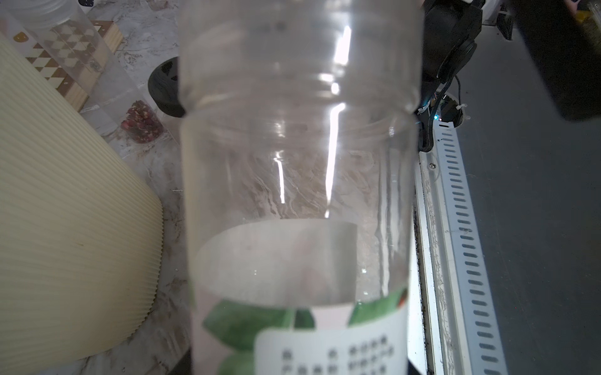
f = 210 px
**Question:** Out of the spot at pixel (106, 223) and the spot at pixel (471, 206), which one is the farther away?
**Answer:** spot at pixel (471, 206)

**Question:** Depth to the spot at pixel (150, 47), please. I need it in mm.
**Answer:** 464

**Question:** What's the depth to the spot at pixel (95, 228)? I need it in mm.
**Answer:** 156

